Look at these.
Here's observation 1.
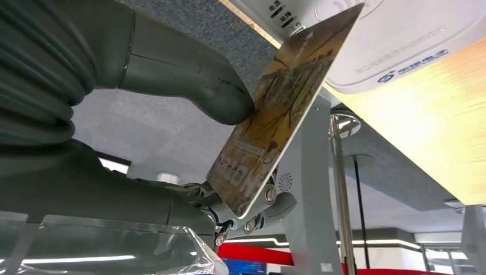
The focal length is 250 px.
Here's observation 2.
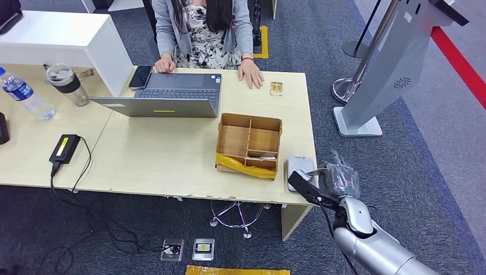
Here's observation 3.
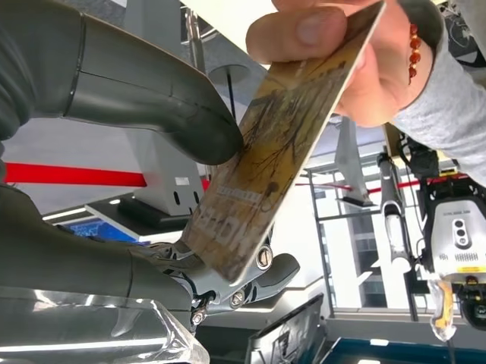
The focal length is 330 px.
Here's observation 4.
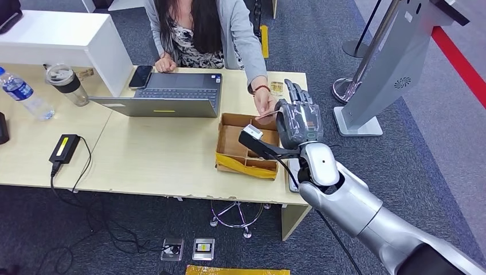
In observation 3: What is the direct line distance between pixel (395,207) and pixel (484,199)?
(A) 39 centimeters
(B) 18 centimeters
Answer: (A)
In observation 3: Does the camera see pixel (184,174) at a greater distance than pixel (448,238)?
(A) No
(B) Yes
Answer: (A)
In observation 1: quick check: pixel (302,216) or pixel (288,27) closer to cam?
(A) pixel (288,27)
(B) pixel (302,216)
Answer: (A)
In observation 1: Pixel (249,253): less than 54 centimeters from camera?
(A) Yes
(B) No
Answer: (B)
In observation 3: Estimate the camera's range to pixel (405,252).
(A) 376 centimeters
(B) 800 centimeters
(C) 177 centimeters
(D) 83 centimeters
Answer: (C)
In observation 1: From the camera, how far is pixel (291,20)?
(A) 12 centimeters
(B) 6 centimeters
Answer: (A)
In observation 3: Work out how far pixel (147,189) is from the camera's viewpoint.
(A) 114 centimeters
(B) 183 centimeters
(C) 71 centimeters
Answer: (A)
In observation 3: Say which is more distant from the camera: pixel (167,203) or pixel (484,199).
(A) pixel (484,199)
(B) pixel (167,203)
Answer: (A)
